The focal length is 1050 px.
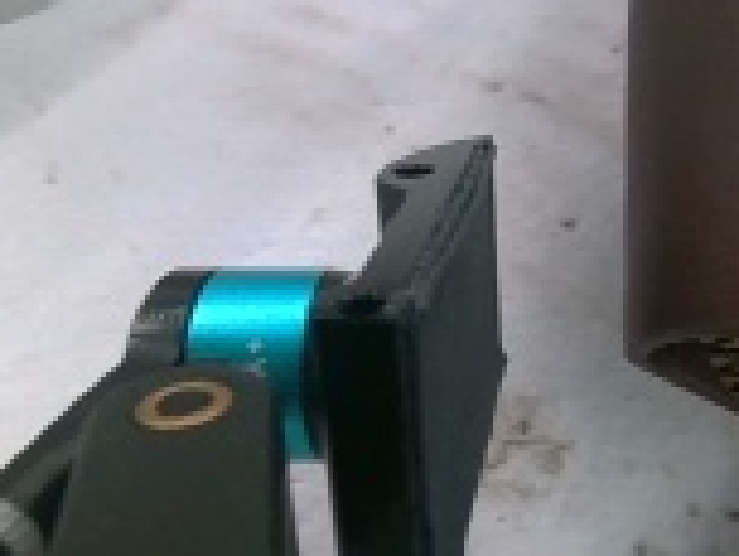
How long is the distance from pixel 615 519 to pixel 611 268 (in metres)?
0.040

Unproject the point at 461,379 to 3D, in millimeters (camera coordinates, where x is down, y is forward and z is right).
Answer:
(9, 90, 8)

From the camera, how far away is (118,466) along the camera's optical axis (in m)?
0.069

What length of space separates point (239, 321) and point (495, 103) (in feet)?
0.315

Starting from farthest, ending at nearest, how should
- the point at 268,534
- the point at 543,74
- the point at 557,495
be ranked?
the point at 543,74
the point at 557,495
the point at 268,534

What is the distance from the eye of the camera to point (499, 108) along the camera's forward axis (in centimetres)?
17.2

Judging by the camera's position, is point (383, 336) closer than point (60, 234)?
Yes

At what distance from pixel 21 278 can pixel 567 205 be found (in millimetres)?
75

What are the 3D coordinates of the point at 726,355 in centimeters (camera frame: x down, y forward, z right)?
(0.7, 9.0, 3.1)

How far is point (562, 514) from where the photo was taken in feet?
0.426

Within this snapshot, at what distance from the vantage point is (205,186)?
0.161 meters

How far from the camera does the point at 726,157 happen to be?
0.292 feet

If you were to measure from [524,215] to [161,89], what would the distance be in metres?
0.059

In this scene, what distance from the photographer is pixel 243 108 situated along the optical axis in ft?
0.560

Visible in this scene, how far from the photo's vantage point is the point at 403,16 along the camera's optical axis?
18.5 cm

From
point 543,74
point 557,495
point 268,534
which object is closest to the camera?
point 268,534

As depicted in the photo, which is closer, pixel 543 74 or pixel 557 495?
pixel 557 495

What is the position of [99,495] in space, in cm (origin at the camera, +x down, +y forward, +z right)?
(1.2, 6.7, -1.5)

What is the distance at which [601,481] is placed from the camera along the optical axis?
0.133 meters

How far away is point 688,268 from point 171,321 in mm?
42

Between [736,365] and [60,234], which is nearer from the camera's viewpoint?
[736,365]

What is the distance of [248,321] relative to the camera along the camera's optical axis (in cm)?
8.8

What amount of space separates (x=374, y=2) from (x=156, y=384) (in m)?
0.123
